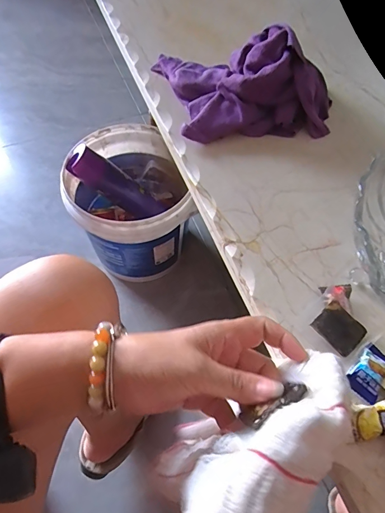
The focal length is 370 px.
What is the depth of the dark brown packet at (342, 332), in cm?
33.4
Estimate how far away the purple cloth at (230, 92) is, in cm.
47.1
